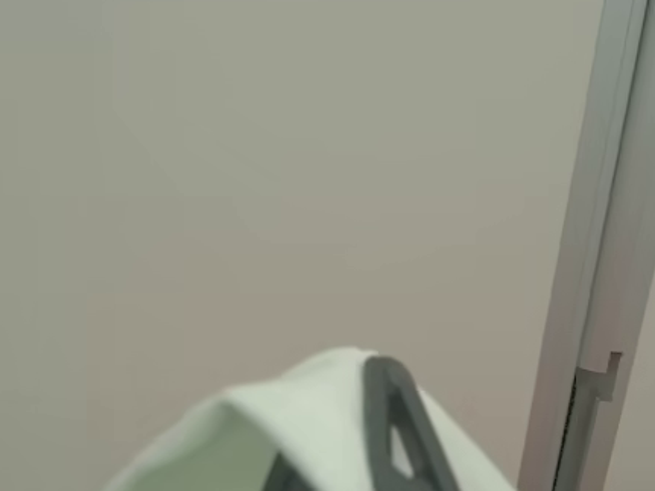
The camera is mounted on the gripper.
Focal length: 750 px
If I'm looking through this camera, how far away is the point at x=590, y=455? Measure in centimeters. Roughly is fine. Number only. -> 47
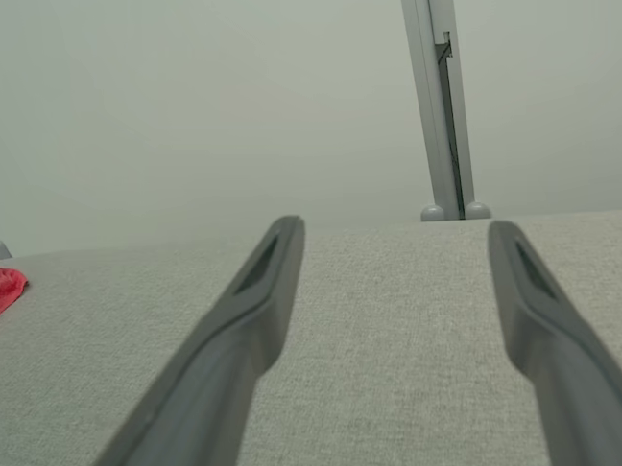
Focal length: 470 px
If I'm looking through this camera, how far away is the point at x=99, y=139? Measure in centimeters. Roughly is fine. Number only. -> 89
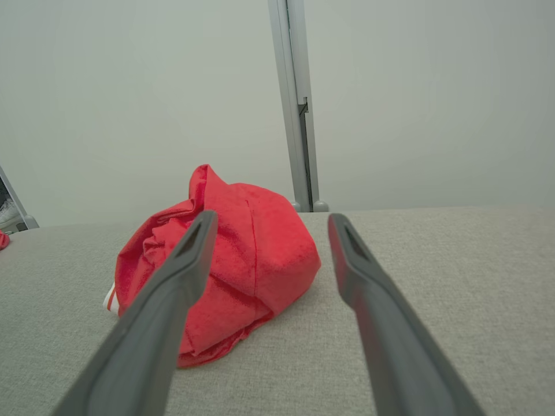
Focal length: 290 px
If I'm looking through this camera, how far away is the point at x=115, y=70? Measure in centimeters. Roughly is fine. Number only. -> 67
